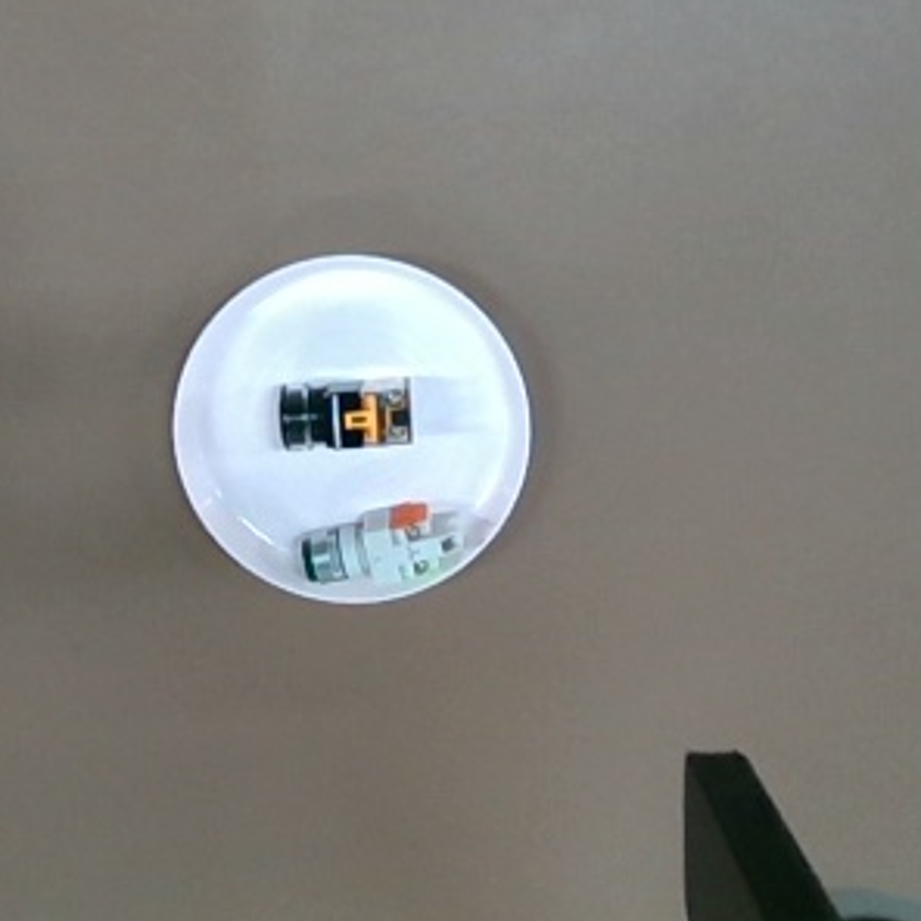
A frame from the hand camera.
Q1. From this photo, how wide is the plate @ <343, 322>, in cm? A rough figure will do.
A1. 18 centimeters

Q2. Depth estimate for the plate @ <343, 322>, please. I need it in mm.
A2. About 627 millimeters.

